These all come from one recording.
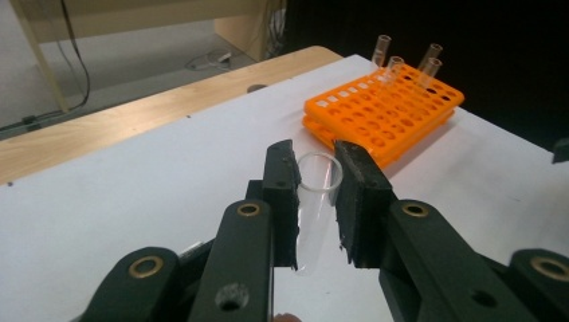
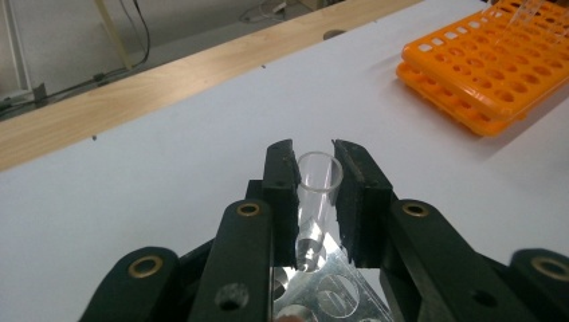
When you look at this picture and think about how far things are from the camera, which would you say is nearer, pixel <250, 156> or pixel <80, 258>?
Pixel <80, 258>.
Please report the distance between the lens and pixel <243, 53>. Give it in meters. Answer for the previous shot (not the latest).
Approximately 2.066 m.
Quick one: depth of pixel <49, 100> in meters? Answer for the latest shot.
Approximately 1.321 m.
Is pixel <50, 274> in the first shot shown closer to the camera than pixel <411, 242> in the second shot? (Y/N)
N.
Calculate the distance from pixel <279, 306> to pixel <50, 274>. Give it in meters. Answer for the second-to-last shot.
Approximately 0.189 m.
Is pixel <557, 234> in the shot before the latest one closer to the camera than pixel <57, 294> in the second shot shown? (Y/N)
N.
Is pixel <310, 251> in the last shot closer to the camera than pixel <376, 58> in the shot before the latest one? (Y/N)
Y.
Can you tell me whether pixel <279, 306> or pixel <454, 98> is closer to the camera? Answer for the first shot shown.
Pixel <279, 306>.
